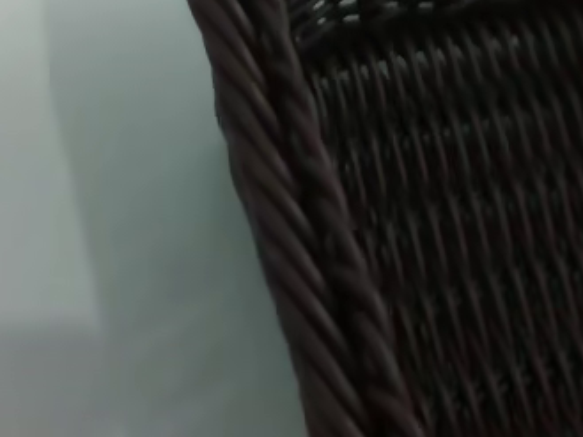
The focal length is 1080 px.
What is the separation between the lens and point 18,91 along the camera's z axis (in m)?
0.363

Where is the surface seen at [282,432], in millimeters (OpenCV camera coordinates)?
(-3, 67, 341)

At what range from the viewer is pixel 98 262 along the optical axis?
347 mm

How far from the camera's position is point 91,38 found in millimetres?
375

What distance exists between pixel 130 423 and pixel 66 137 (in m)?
0.098

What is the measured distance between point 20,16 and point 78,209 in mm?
75

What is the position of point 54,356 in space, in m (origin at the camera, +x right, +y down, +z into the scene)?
(-0.073, 0.043, 0.333)

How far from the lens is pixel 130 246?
0.351m

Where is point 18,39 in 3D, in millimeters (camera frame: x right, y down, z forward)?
(-94, -62, 369)

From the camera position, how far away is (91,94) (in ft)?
1.206

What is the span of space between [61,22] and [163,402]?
138 millimetres

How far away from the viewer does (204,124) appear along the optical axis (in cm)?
37.4

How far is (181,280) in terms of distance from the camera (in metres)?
0.350

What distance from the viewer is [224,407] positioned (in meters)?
0.339

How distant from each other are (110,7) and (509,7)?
154 millimetres

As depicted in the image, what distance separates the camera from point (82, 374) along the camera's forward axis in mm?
333

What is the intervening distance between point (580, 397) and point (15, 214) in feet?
0.641

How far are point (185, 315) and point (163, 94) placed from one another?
80mm
